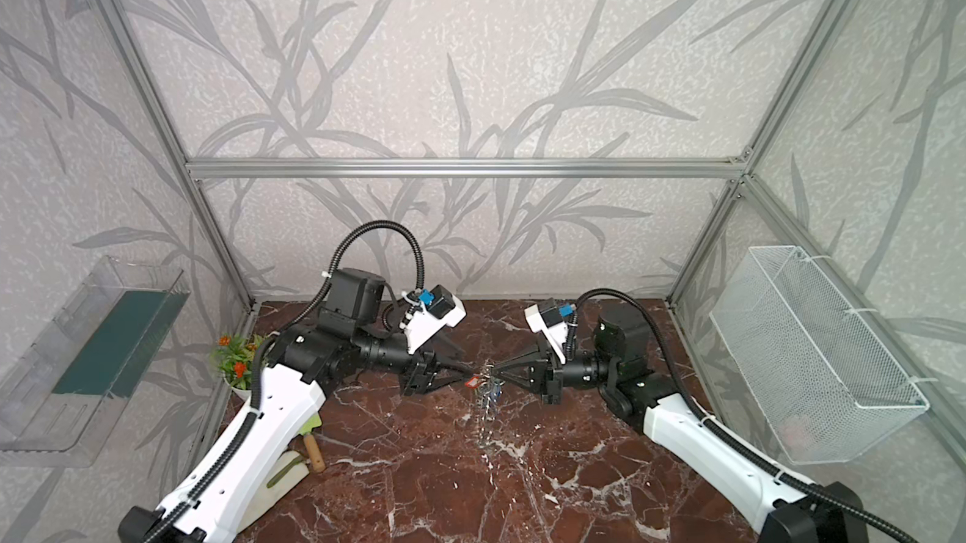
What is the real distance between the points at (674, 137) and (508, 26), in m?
0.425
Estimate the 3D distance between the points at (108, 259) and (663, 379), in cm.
90.8
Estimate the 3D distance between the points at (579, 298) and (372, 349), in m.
0.317
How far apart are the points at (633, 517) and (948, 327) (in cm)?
54.4
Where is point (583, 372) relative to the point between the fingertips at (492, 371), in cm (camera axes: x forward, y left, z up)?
-4.0, -13.0, 0.0
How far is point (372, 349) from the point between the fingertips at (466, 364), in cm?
15.1
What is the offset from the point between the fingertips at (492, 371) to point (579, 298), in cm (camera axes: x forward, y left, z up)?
-3.4, -12.6, 11.1
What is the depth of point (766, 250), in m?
0.818
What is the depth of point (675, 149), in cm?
96.6
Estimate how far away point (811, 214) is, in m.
0.833
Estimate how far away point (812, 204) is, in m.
0.834
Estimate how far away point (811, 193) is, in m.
0.834
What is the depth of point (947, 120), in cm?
61.3
